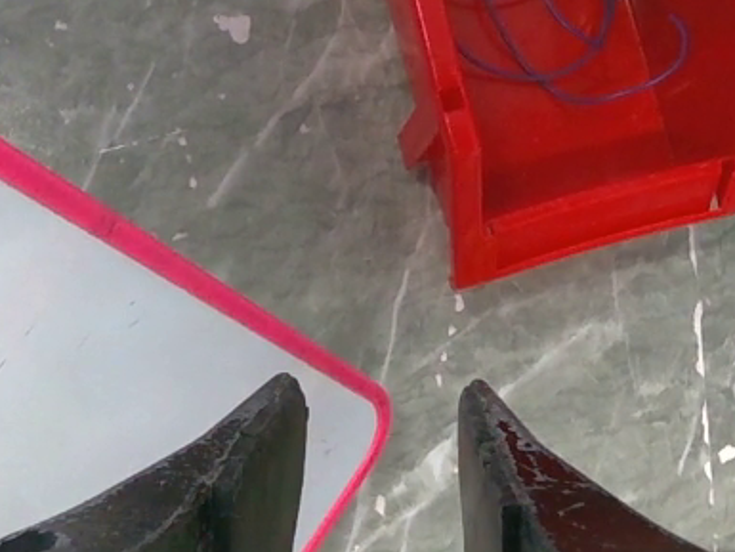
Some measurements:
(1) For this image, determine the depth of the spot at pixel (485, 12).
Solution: 32.9 cm.
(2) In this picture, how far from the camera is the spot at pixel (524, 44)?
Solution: 32.9 cm.
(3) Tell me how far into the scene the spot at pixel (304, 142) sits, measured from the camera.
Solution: 31.9 cm.
